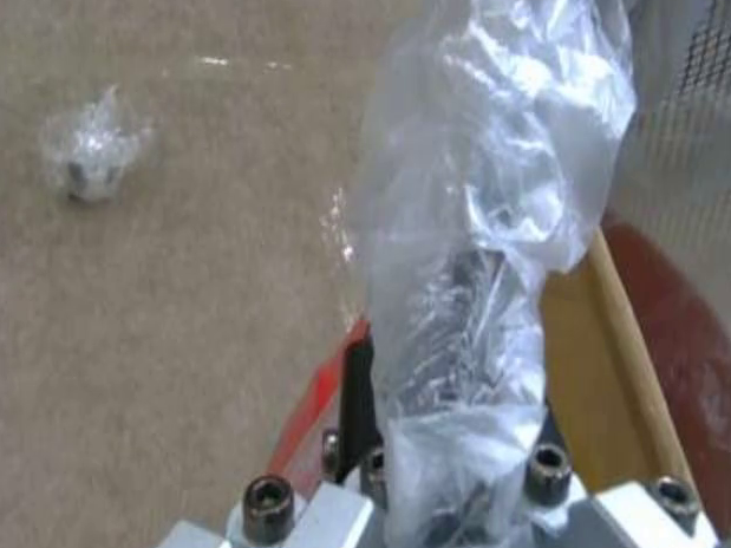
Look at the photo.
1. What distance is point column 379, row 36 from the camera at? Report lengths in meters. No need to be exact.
About 0.83 m.
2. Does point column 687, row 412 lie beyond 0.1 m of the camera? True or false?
True
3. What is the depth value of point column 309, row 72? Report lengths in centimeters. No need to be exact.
Somewhere near 75 cm.
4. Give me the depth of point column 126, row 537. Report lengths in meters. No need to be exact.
0.44 m or so.
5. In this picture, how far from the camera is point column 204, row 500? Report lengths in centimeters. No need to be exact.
Its depth is about 47 cm.
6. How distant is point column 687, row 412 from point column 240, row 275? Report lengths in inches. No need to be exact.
Around 18 in, point to point.
